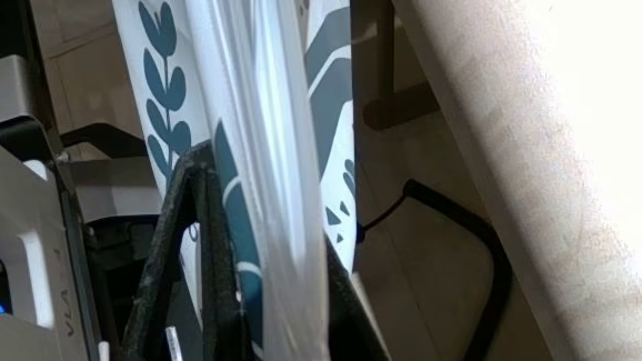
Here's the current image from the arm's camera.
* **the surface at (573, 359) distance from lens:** 10.8 inches.
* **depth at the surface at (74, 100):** 47.0 inches.
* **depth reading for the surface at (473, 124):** 11.7 inches.
